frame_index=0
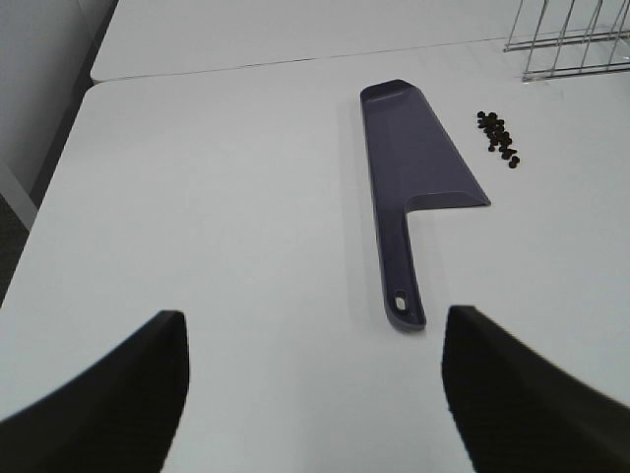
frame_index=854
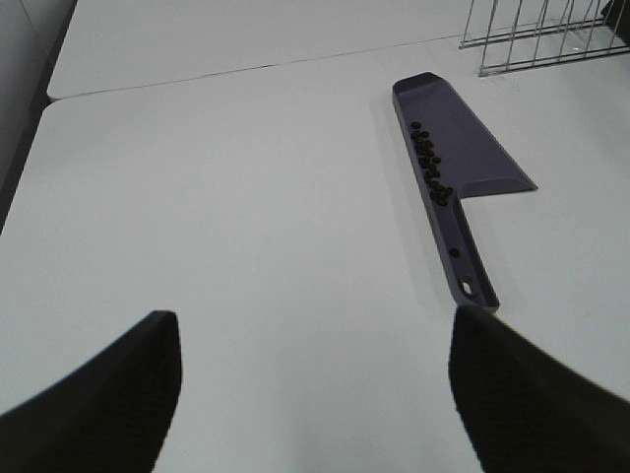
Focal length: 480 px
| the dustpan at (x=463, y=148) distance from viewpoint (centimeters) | 51.5 |
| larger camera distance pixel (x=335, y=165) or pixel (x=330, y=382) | pixel (x=335, y=165) |
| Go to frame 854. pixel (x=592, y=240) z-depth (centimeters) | 42.7 |
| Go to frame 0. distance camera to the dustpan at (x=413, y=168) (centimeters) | 49.3 |
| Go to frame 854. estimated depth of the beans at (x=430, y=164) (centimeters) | 50.0 |
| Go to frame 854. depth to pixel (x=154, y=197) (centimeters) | 49.8 |
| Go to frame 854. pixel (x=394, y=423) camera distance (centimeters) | 33.7 |
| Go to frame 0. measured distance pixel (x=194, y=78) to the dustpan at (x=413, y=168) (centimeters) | 31.5 |
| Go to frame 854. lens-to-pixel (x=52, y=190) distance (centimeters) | 51.5 |
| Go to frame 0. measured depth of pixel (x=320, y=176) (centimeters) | 49.9 |
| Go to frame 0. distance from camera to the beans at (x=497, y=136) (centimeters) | 51.6 |
